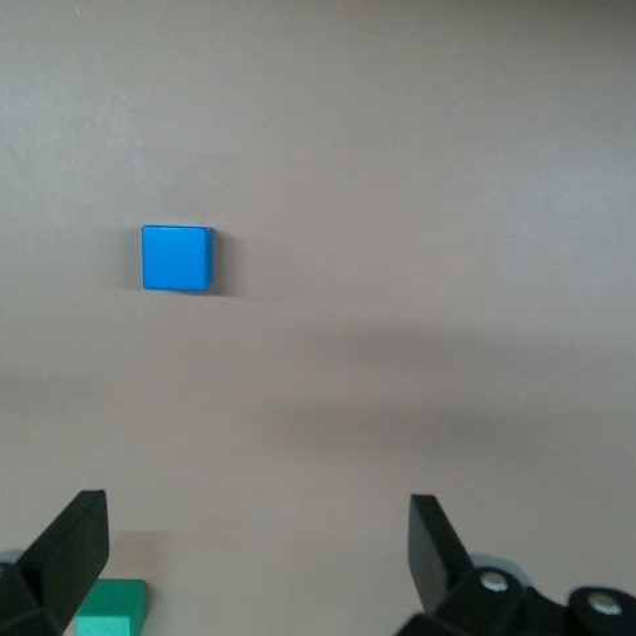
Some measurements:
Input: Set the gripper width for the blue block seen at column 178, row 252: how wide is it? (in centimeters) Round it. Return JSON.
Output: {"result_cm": 5}
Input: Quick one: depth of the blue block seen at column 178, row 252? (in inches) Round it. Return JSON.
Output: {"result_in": 15}
